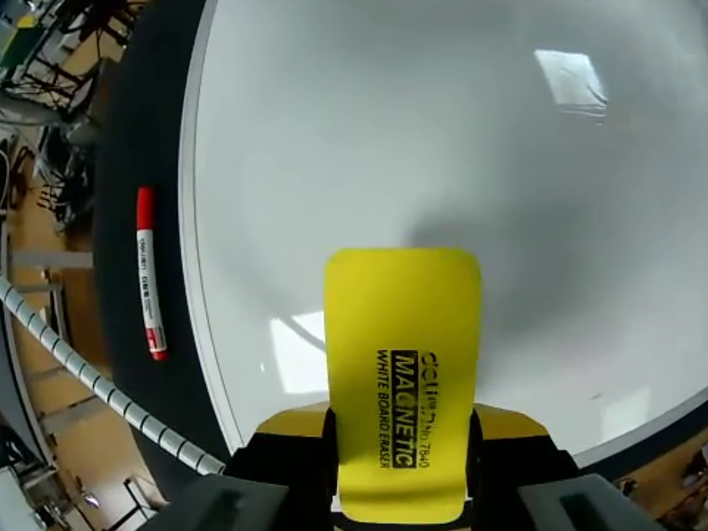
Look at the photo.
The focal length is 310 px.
> In terms of distance to the camera, which is greater: the point at column 253, row 211 or the point at column 374, row 353?
point at column 253, row 211
> In terms of distance to the camera, which is greater: the point at column 271, row 437 or the point at column 253, row 411?
point at column 253, row 411
> Which one's further back, the point at column 524, row 280 or the point at column 271, row 291?
point at column 271, row 291
> From where this photo was taken, how far away is the point at column 379, row 119, in centimetres? Just the number.
18.3
> Please give distance of the point at column 253, row 411 from the point at column 524, row 280. In centimetres, please. Just the number.
20.4
> What's the length of the vector from the point at column 253, row 211 to the point at column 379, row 119, in centimetres? Just the number.
10.0
